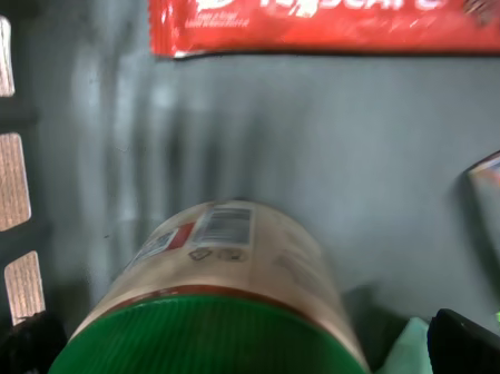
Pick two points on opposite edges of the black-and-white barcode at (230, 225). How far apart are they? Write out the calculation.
Physical size ≈ 1.2 cm
Opposite edges: (203, 225), (251, 225)
Apparent size = 251 − 203 = 48 px
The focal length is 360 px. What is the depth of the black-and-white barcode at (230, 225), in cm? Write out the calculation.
Distance from the camera = focal length × physical size / apparent size = 360 × 1.2 / 48 = 9.0 cm
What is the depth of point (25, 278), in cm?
10.5
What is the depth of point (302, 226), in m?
0.122
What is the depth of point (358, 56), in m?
0.106
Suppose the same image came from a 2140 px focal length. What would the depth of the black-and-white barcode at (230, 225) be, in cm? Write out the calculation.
Distance from the camera = focal length × physical size / apparent size = 2140 × 1.2 / 48 = 53.5 cm
